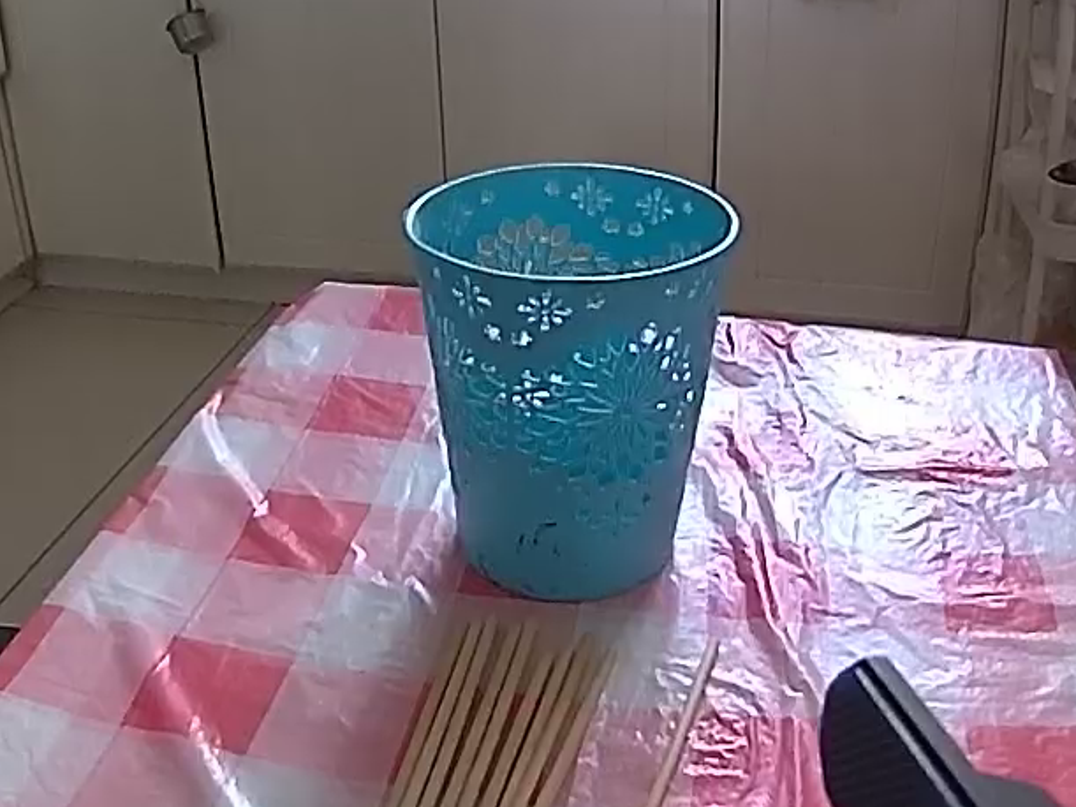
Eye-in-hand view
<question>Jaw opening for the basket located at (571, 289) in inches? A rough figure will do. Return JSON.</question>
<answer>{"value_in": 4}</answer>
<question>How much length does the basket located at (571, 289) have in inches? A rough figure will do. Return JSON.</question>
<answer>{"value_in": 7}</answer>
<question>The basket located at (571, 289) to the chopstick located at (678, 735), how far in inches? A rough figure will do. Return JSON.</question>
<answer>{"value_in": 7}</answer>
